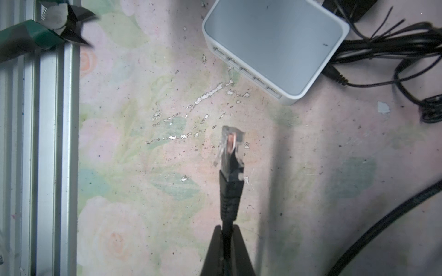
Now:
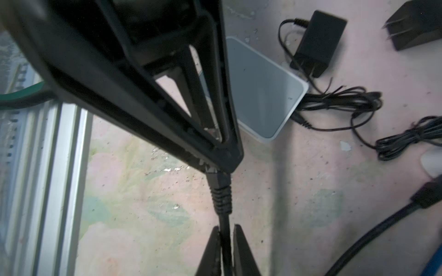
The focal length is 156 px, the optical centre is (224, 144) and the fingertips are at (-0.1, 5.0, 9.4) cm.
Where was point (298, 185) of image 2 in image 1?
[324, 154]
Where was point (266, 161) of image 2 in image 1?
[288, 126]
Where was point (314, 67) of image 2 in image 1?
[356, 5]
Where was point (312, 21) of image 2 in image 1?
out of view
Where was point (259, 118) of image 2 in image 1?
[284, 72]
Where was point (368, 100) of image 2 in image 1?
[435, 38]
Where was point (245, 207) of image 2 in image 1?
[263, 178]
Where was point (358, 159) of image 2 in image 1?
[397, 123]
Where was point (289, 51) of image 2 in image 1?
out of view
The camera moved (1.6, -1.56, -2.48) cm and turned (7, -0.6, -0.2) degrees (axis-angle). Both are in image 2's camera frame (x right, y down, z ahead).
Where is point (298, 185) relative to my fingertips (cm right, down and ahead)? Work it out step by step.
Same point in image 1: (324, 154)
Lens distortion: small
Without the rotation = (324, 154) rotated by (-7, 0.6, 0.2) degrees = (328, 174)
Shift in x = 328 - 298 = 30 px
Pixels from centre = 328 - 224 = 104 px
Depth = (focal length * move right - pixels from centre * move ahead) / shift = (156 * 1.6 - 104 * (-2.48)) / 30 = (249.6 - (-257.92)) / 30 = 507.52 / 30 = 16.9 cm
Right of the camera ≈ 7.9 cm
Down from the camera ≈ 4.2 cm
From the fingertips = (right, down, depth) - fingertips = (7.9, 4.2, 16.9) - (-0.1, 5.0, 9.4) = (8.0, -0.8, 7.5) cm
If I closed now, would that point be between the fingertips? no
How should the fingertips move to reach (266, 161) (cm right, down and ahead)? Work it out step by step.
Same point in image 1: (288, 126)
Lens distortion: small
Without the rotation = (288, 126) rotated by (-7, 0.6, 0.2) degrees = (290, 145)
Shift in x = 290 - 266 = 24 px
Pixels from centre = 290 - 224 = 66 px
Depth = (focal length * move right - pixels from centre * move ahead) / shift = (156 * 1.6 - 66 * (-2.48)) / 24 = (249.6 - (-163.68)) / 24 = 413.28 / 24 = 17.2 cm
Right of the camera = (x - centre x) * depth / focal length = (266 - 224) * 17.2 / 156 = 4.6 cm
Down from the camera = (y - centre y) * depth / focal length = (161 - 144) * 17.2 / 156 = 1.9 cm
From the fingertips = (right, down, depth) - fingertips = (4.6, 1.9, 17.2) - (-0.1, 5.0, 9.4) = (4.7, -3.1, 7.8) cm
If I closed now, would that point be between the fingertips? no
